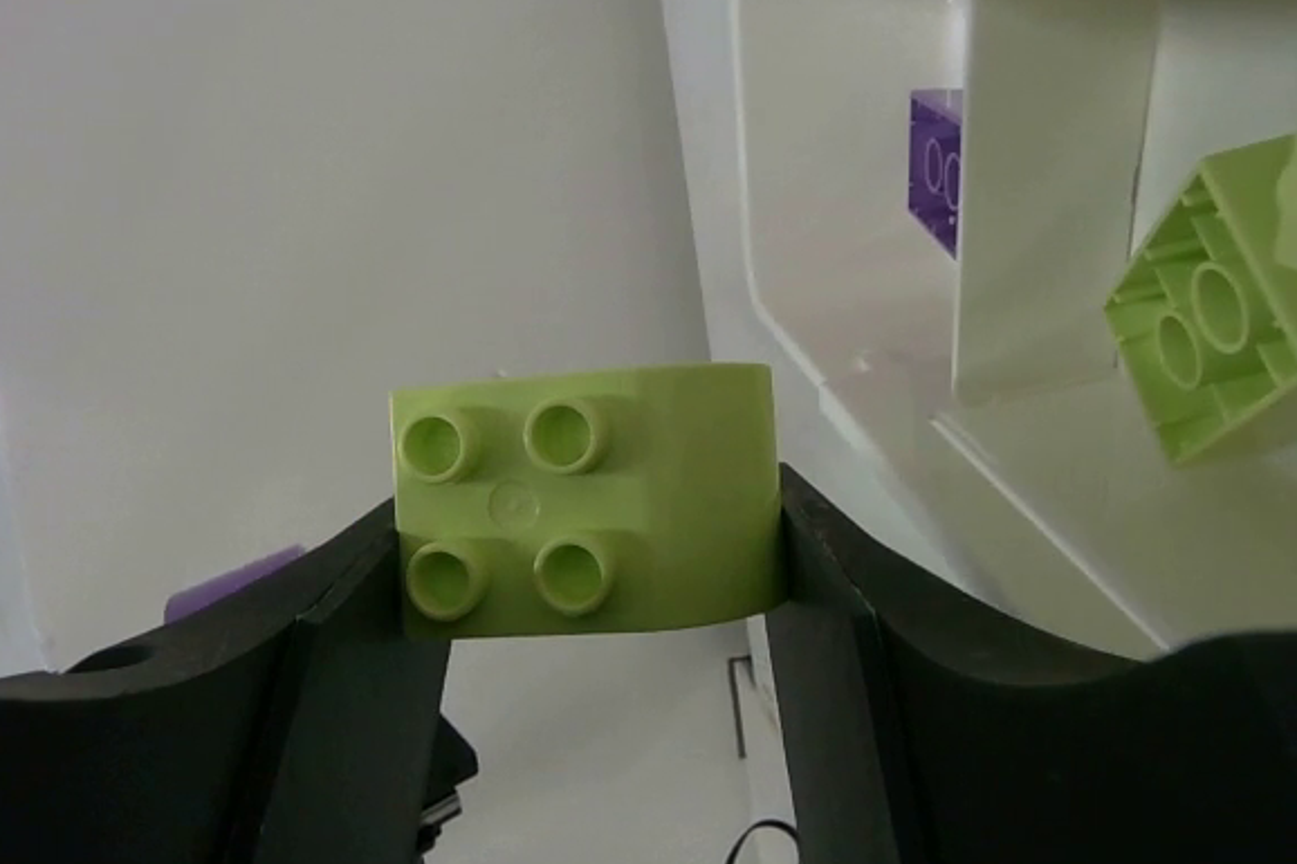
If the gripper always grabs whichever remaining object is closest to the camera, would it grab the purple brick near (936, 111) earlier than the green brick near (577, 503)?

no

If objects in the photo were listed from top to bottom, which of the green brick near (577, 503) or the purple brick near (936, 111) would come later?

the green brick

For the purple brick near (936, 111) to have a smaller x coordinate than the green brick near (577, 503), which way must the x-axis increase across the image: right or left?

left

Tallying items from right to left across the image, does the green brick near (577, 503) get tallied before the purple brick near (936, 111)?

no

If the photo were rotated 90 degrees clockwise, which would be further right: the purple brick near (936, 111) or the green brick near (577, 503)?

the purple brick

